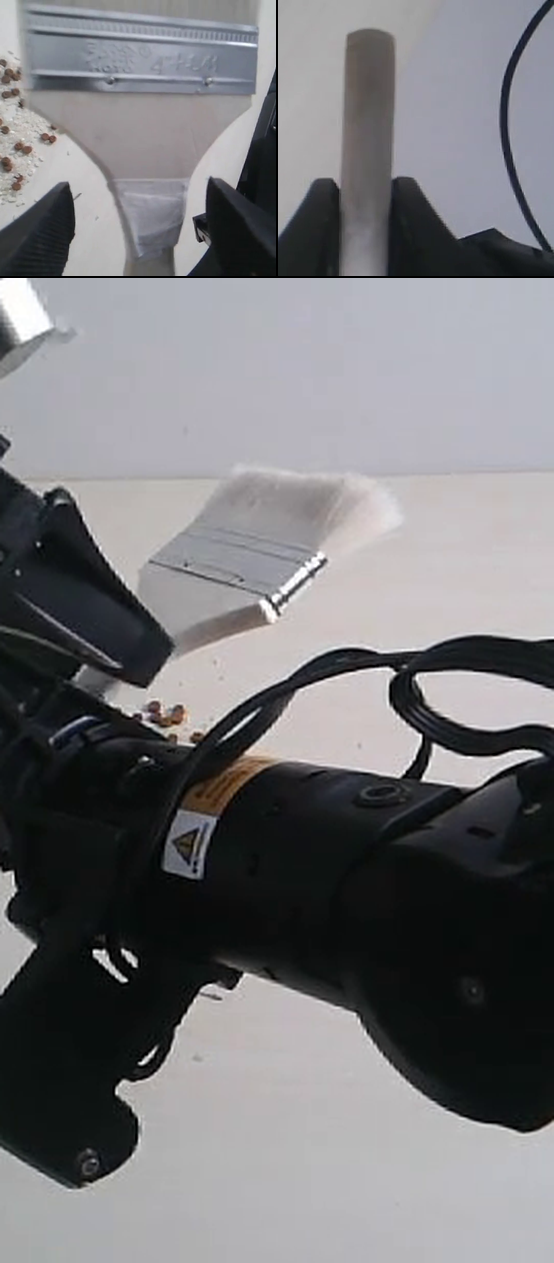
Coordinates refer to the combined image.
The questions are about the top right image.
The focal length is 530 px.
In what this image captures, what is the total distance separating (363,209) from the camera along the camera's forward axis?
98 millimetres

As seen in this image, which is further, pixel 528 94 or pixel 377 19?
pixel 528 94

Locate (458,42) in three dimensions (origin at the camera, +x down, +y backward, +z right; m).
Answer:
(-0.143, -0.786, 0.063)

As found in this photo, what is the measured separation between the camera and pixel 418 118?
2.358ft

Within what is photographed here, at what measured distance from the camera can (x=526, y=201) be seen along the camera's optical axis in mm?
670

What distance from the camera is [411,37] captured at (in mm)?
724

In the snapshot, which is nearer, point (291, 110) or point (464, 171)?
point (291, 110)

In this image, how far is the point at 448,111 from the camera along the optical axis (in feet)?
2.385

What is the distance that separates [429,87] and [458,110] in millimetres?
54

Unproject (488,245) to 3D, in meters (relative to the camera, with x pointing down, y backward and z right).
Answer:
(0.038, -0.202, 0.026)

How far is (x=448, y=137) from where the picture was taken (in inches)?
27.84

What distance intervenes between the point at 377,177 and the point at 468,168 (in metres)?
0.595

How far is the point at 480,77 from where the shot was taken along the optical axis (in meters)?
0.757

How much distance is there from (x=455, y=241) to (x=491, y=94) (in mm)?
662

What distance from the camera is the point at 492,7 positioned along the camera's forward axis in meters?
0.822

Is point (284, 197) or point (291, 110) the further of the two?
point (284, 197)

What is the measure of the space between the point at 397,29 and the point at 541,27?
0.268 metres
